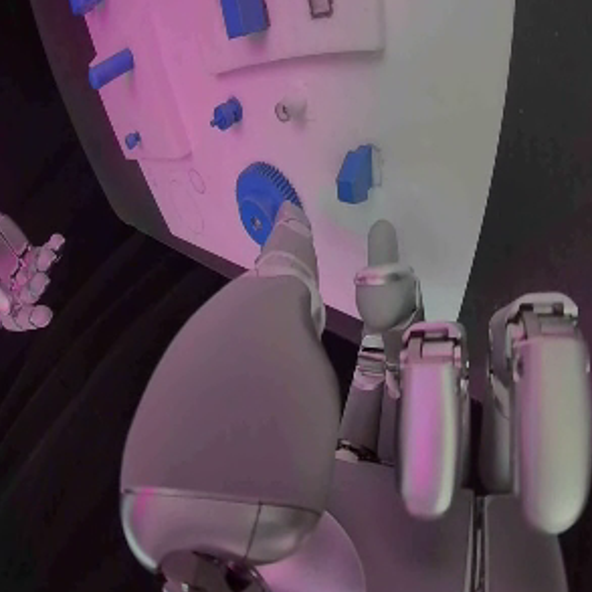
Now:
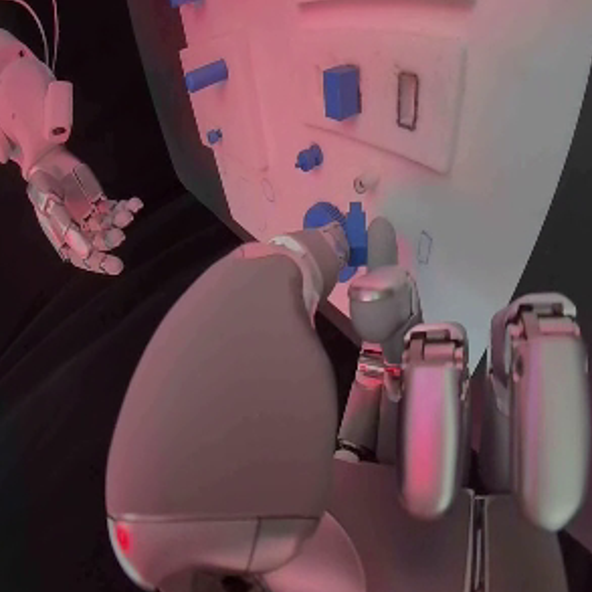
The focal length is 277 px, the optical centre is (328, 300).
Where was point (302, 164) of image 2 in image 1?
[218, 121]
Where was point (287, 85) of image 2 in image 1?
[193, 42]
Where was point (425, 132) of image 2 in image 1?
[345, 9]
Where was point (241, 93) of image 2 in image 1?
[150, 78]
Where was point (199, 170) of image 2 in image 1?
[132, 196]
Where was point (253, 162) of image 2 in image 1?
[174, 150]
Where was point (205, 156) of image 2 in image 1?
[132, 174]
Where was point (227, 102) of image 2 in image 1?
[139, 95]
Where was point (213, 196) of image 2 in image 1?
[150, 219]
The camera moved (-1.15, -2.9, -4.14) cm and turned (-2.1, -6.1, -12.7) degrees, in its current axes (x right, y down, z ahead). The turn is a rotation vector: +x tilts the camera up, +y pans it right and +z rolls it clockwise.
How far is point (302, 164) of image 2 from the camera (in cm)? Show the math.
Same point in image 1: (218, 121)
Lens distortion: too large to triangulate
Estimated depth ≈ 20.4 cm
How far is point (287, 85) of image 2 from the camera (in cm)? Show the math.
Same point in image 1: (193, 42)
Lens distortion: too large to triangulate
Estimated depth ≈ 18.5 cm
